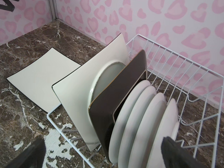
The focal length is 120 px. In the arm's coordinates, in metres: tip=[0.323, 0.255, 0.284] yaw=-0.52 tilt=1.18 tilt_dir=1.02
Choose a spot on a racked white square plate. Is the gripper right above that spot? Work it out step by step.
Racked white square plate: pixel (77, 89)
Spot straight below the gripper: (94, 167)
Offset right in the picture ≈ -0.037 m
Offset up in the picture ≈ 0.099 m
Picture right, in the arm's axes = (cos(yaw), sin(yaw)) = (cos(-0.52), sin(-0.52)) = (0.868, -0.497)
Picture up, in the arm's axes = (-sin(yaw), cos(yaw)) = (0.497, 0.868)
Move = offset right · picture right + offset up · picture up = -0.037 · (0.868, -0.497) + 0.099 · (0.497, 0.868) = (0.017, 0.104) m
Goal = tip + move = (0.323, 0.255) + (0.017, 0.104) = (0.340, 0.359) m
Distance to move = √(0.017² + 0.104²) = 0.105 m
Lined up (within 0.02 m)? 0.105 ≥ 0.02, so no
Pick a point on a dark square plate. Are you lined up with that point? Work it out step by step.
Dark square plate: pixel (117, 94)
Spot straight below the gripper: (94, 167)
Offset right in the picture ≈ 0.036 m
Offset up in the picture ≈ 0.093 m
Picture right, in the arm's axes = (cos(yaw), sin(yaw)) = (cos(-0.52), sin(-0.52)) = (0.868, -0.497)
Picture up, in the arm's axes = (-sin(yaw), cos(yaw)) = (0.497, 0.868)
Move = offset right · picture right + offset up · picture up = 0.036 · (0.868, -0.497) + 0.093 · (0.497, 0.868) = (0.077, 0.063) m
Goal = tip + move = (0.323, 0.255) + (0.077, 0.063) = (0.400, 0.318) m
Distance to move = √(0.077² + 0.063²) = 0.099 m
Lined up (within 0.02 m)? 0.099 ≥ 0.02, so no
